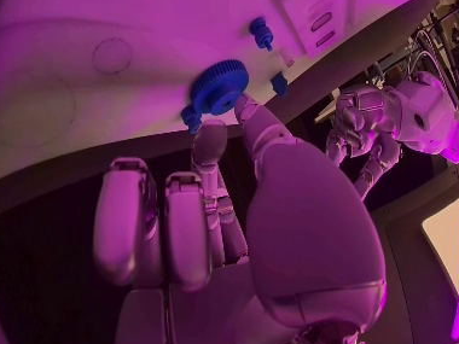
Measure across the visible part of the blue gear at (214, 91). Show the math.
Actual size ≈ 5.5 cm
Edges: (196, 110), (242, 64)
Apparent size = sqrt((242 - 196)^2 + (110 - 64)^2) = 65 px
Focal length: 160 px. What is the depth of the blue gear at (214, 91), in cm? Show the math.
Distance = focal length * actual size / apparent size = 160 * 5.5 / 65 = 13.5 cm
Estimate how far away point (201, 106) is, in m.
0.147
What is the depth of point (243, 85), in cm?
15.4
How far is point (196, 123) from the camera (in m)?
0.160
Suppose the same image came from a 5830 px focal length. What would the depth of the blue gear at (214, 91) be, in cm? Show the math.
Distance = focal length * actual size / apparent size = 5830 * 5.5 / 65 = 493.3 cm
